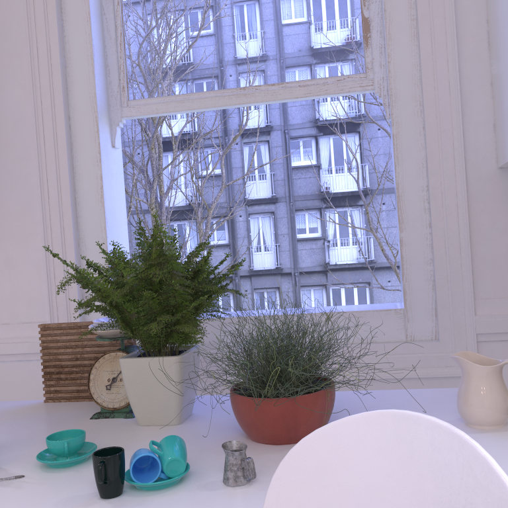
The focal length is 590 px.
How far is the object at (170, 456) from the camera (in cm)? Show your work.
Edge pixels: (171, 435), (171, 477)
True size ~ 8.0 cm
Apparent size = 477 - 435 = 42 px
Distance from the camera = focal length * true size / apparent size = 590 * 8.0 / 42 = 112.4 cm
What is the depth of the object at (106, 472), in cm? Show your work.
Edge pixels: (107, 447), (113, 498)
True size ~ 9.0 cm
Apparent size = sqrt((113 - 107)**2 + (498 - 447)**2) = 51 px
Distance from the camera = focal length * true size / apparent size = 590 * 9.0 / 51 = 104.1 cm
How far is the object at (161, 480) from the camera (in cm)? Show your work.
Edge pixels: (125, 479), (188, 471)
True size ~ 11.9 cm
Apparent size = sqrt((188 - 125)**2 + (479 - 471)**2) = 64 px
Distance from the camera = focal length * true size / apparent size = 590 * 11.9 / 64 = 109.7 cm
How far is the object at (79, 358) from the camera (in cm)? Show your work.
Edge pixels: (40, 350), (120, 350)
True size ~ 23.9 cm
Apparent size = 120 - 40 = 80 px
Distance from the camera = focal length * true size / apparent size = 590 * 23.9 / 80 = 176.3 cm
